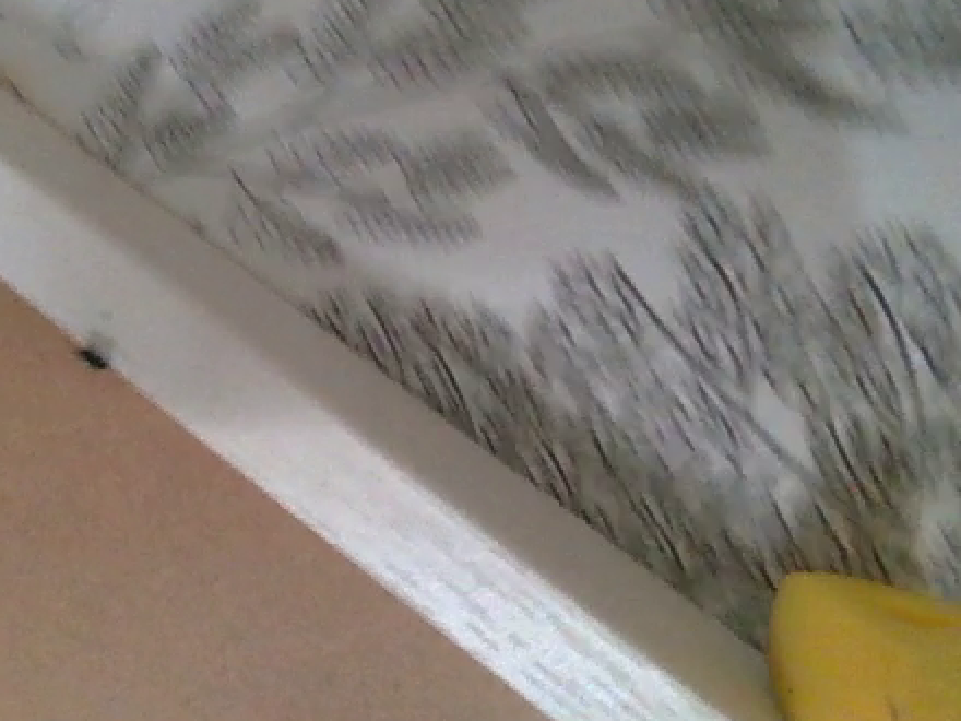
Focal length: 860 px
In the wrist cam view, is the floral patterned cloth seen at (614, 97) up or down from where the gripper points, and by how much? Up: 5.3 cm
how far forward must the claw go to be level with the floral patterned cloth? 2.3 cm
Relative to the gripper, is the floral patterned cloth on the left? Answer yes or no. No
